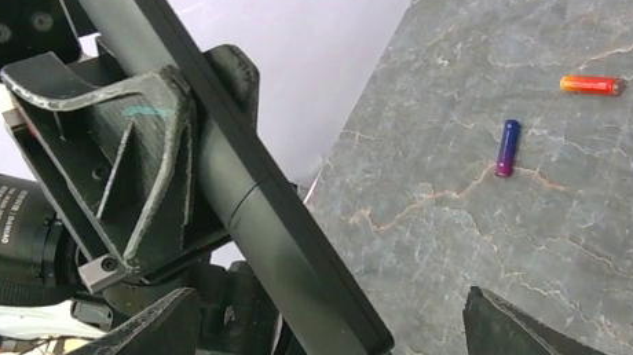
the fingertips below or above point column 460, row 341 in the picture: above
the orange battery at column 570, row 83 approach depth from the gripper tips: 8.8 inches
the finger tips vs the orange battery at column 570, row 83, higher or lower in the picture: lower
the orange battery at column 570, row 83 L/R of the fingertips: right
